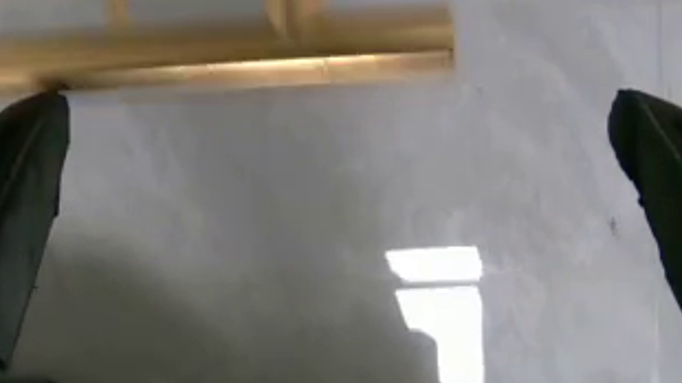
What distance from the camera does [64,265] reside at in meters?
0.58

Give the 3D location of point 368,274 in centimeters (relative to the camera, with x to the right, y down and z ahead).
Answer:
(2.0, 6.5, 58.2)

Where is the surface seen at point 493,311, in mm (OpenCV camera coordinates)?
(119, 94, 589)

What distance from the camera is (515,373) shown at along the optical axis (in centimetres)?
59.9

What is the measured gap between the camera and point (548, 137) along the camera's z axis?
0.56 metres

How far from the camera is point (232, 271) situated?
0.58m

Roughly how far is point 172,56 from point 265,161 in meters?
0.44

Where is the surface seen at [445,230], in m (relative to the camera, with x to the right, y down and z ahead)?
(0.080, 0.029, 0.574)

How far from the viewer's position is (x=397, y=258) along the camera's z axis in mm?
580

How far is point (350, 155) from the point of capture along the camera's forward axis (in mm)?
557

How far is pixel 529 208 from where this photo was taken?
22.46 inches

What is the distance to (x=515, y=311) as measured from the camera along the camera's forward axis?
1.933 ft

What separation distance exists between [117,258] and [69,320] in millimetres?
72

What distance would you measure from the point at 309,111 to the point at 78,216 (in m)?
0.20

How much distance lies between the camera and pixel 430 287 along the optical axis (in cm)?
58.6

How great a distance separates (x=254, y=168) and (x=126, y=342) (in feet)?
0.61

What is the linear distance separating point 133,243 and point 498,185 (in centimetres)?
29.1

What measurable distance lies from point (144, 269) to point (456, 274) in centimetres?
25.0
